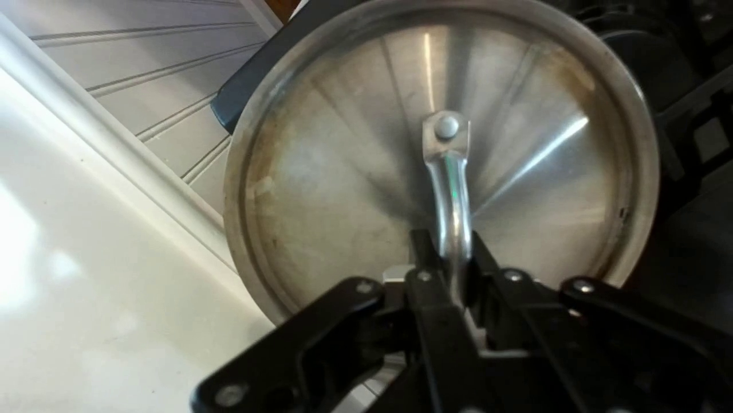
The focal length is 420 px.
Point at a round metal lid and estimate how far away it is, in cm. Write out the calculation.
Location: (497, 61)
Edge pixels: (227, 171), (652, 125)
Span in pixels = √((652 - 227)² + (171 - 125)²) = 427 px
Actual span ≈ 17.8 cm
Distance from the camera = focal length · actual span / span in pixels = 420 · 17.8 / 427 = 17.5 cm
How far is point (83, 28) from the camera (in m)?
0.35
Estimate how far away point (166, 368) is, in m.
0.24
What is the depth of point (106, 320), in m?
0.23
